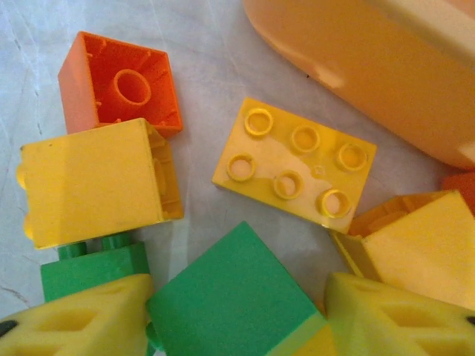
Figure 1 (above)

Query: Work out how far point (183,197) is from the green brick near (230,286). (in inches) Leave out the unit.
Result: 1.9
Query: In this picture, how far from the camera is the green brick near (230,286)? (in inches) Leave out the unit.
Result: 3.0
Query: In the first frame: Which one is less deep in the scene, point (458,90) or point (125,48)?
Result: point (458,90)
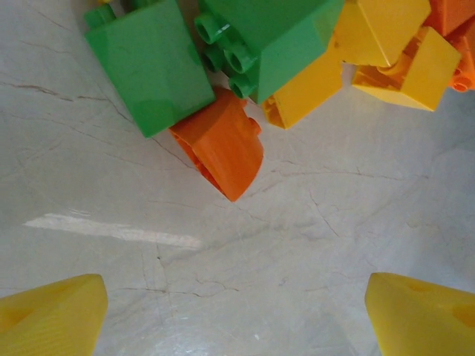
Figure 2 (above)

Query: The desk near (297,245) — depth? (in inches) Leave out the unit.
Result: 7.8
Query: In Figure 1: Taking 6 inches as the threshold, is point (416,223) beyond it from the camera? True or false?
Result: false
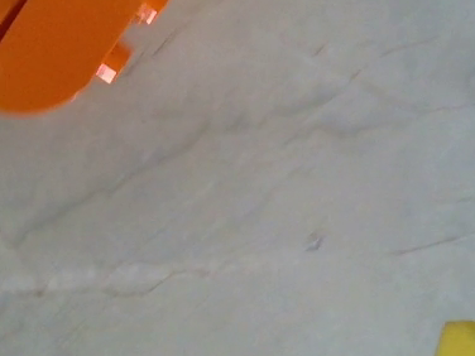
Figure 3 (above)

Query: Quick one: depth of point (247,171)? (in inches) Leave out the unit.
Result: 6.0
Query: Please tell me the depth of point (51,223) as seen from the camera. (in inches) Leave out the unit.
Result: 5.4
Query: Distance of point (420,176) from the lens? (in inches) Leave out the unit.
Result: 6.9
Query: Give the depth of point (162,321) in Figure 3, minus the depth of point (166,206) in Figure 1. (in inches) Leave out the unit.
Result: 2.2
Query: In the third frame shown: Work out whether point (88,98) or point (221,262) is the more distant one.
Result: point (221,262)
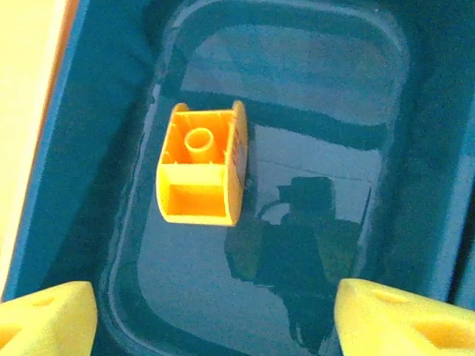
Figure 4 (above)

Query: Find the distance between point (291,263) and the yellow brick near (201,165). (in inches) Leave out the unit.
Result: 3.1
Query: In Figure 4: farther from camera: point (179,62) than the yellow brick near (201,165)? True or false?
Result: true
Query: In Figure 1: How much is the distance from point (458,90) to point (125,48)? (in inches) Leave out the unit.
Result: 4.0
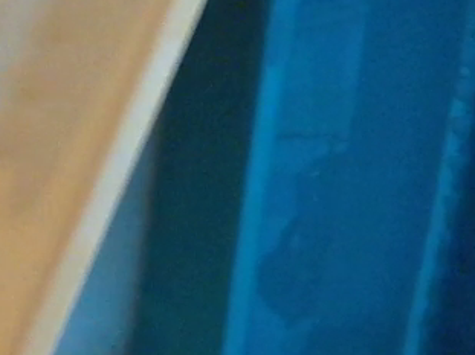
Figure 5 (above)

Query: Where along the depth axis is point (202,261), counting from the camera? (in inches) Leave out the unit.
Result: 5.9
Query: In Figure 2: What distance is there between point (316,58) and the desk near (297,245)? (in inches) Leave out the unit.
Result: 4.9
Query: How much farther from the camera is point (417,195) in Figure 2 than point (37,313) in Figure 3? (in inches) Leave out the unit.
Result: 4.5
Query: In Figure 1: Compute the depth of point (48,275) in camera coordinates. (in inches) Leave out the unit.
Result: 3.8
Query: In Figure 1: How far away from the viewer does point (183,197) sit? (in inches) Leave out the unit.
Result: 4.5
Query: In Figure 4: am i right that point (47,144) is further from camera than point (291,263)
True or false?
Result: false
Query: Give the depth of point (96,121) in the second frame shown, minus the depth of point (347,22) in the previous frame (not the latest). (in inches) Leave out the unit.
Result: -3.4
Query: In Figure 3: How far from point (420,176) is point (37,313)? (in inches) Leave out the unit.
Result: 5.2
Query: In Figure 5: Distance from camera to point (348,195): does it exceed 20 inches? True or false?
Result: false
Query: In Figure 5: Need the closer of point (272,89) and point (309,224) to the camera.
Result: point (272,89)
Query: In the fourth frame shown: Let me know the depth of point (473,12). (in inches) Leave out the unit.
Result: 5.3
